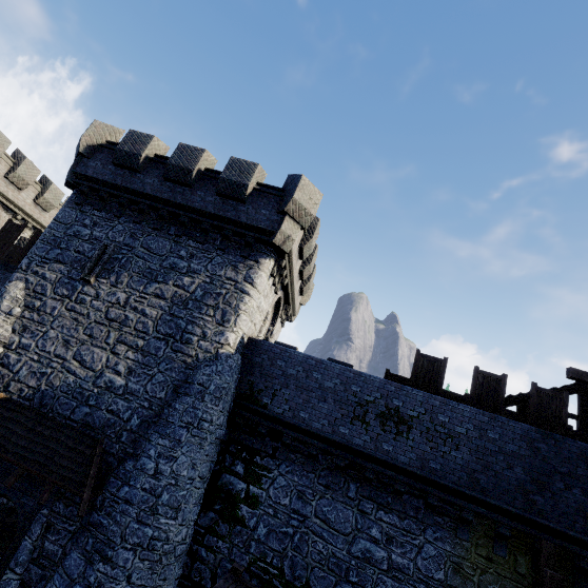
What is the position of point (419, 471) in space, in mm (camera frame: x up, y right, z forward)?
(-5659, 4010, 11015)

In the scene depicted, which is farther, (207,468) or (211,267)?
(211,267)

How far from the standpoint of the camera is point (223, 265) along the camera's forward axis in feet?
44.4

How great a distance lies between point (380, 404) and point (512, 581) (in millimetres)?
5778

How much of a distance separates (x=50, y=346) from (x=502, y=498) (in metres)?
16.0

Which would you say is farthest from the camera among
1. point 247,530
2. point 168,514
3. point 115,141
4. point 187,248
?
point 115,141

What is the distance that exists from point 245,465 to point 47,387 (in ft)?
24.9

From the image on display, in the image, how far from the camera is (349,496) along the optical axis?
1154cm

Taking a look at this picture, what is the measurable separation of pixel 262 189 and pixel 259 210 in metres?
1.02

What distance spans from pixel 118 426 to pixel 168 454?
87.7 inches

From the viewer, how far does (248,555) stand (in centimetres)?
1139

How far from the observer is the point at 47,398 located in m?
11.8

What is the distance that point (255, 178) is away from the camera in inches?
556

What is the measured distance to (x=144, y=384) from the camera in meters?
11.9

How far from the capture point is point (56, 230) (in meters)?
14.3

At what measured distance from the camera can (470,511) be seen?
34.4 ft

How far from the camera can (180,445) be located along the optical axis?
10.8 meters

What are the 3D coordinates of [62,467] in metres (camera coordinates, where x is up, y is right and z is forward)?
(-5.28, -7.09, 10.33)

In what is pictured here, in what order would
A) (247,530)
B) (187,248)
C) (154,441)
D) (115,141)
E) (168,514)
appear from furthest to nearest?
(115,141)
(187,248)
(247,530)
(154,441)
(168,514)

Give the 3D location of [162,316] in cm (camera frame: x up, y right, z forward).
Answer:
(-84, -502, 1279)

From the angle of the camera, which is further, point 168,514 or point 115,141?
point 115,141

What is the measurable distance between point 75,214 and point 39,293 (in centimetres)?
376

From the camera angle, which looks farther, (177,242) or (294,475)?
(177,242)
